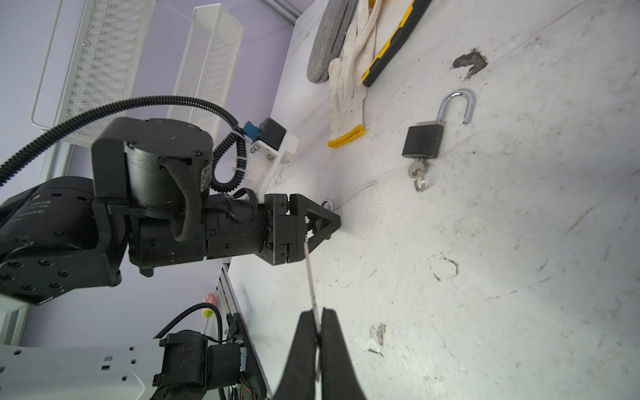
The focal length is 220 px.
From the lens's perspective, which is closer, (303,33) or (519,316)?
(519,316)

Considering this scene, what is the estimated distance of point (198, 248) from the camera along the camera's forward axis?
0.644 ft

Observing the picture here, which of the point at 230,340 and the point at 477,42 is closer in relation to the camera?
the point at 477,42

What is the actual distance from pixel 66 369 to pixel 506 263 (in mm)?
482

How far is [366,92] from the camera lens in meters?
0.306

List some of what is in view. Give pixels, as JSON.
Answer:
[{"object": "key", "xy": [310, 277]}]

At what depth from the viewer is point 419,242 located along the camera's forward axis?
202mm

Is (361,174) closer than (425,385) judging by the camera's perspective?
No

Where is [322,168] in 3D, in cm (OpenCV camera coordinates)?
(1.0, -3.7, 35.7)

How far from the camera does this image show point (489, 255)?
0.158 meters

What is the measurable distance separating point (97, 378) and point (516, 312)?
45.6cm

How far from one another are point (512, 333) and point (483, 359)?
25 millimetres

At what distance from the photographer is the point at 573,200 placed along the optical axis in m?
0.131

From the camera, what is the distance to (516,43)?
173 mm

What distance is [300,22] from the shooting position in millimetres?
599

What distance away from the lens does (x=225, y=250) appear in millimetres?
211

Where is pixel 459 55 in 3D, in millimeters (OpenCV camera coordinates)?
(134, -120, 209)

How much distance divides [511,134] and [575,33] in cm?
6.7
